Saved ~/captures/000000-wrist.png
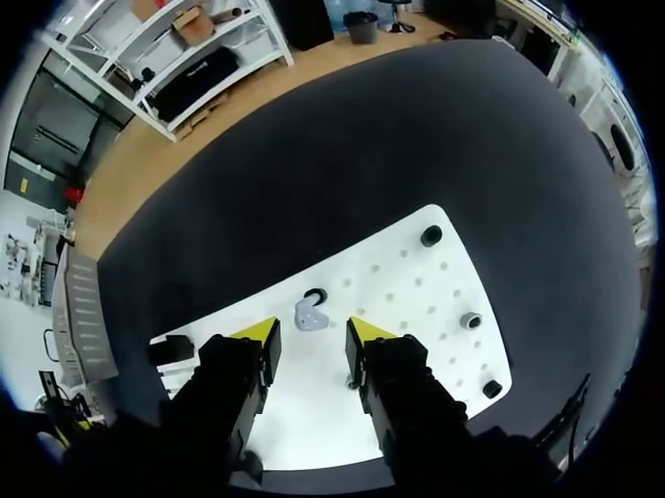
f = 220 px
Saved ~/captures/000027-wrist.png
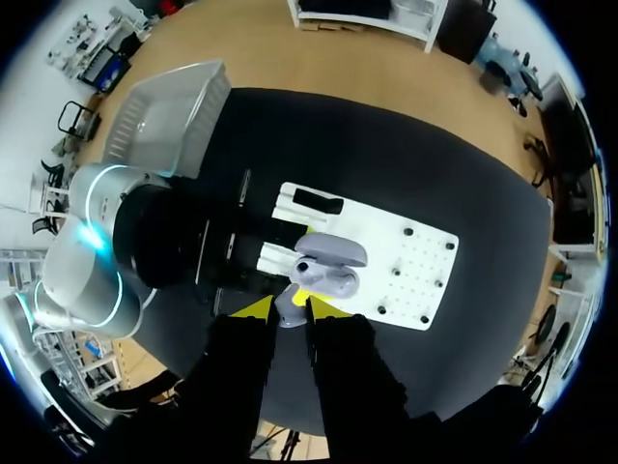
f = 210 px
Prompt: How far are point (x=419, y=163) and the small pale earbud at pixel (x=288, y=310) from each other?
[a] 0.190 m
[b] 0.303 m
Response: b

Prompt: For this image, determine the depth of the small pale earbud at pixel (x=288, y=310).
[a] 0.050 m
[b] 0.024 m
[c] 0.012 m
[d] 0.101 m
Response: d

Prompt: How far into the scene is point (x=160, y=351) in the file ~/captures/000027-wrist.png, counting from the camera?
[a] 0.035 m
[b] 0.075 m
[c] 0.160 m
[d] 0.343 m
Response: d

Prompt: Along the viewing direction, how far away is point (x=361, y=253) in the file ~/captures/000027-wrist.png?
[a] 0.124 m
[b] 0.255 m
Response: a

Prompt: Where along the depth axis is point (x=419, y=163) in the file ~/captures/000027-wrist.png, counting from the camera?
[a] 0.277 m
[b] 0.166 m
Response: a

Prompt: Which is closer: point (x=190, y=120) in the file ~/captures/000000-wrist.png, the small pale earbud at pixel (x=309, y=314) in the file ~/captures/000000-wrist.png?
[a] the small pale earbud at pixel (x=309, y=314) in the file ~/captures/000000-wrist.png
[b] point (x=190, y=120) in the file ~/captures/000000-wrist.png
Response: a

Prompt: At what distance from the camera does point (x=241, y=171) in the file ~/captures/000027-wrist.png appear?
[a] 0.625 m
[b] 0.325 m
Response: b

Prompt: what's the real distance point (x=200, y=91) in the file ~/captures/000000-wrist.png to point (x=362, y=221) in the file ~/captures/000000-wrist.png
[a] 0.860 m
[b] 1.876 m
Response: b

